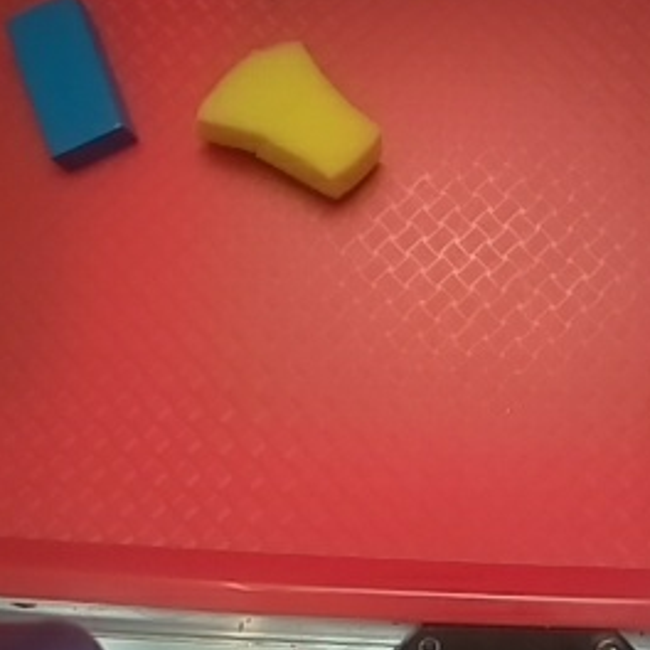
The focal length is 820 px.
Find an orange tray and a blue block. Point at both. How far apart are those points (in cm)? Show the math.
Orange tray: at (636, 353), depth ≈ 28.9 cm
Blue block: at (67, 77), depth ≈ 29.0 cm
Offset in the image plane ≈ 22.9 cm
Depth offset = 29.0 - 28.9 = 0.1 cm
Total distance = √(offset in the image plane² + depth offset²) = √(22.9² + 0.1²) = 22.9 cm
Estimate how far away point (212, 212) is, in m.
0.297
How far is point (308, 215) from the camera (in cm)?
29.7
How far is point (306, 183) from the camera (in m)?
0.288
